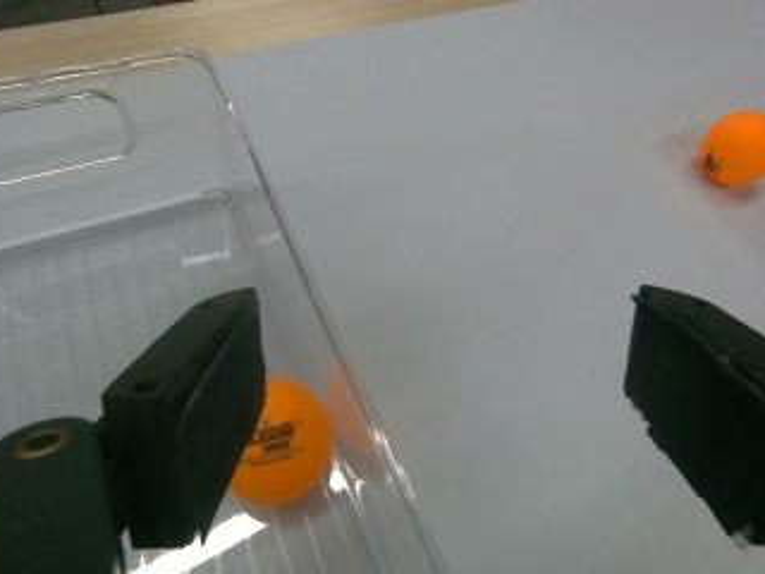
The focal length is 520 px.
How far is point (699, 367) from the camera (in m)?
0.077
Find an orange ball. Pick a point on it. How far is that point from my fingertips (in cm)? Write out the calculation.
Where the fingertips would meet: at (439, 321), depth ≈ 11.4 cm
Orange ball: at (744, 137), depth ≈ 27.3 cm
Forward = object depth − fingertip depth = 27.3 − 11.4 = 15.9 cm
Right of the fingertips ≈ 17.6 cm
Down from the fingertips ≈ -8.7 cm
Total distance = √(forward² + right² + down²) = √(15.9² + 17.6² + (-8.7)²) = 25.3 cm
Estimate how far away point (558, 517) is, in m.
0.193
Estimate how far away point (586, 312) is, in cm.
24.4
